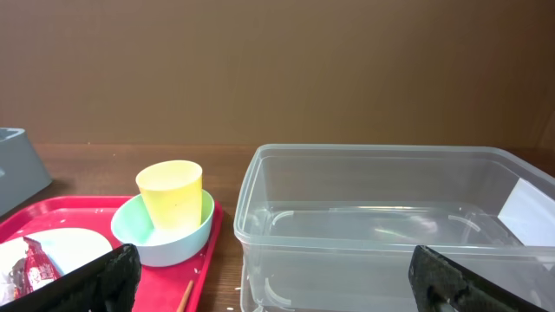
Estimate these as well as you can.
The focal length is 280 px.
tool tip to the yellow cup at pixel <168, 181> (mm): 272
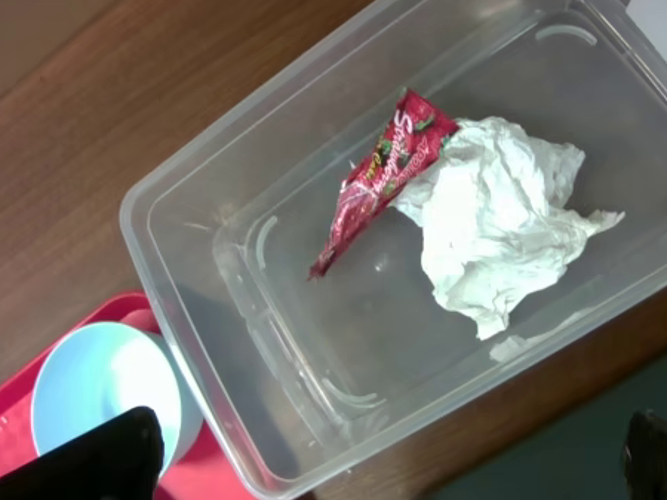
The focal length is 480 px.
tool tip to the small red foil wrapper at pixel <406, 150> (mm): 228
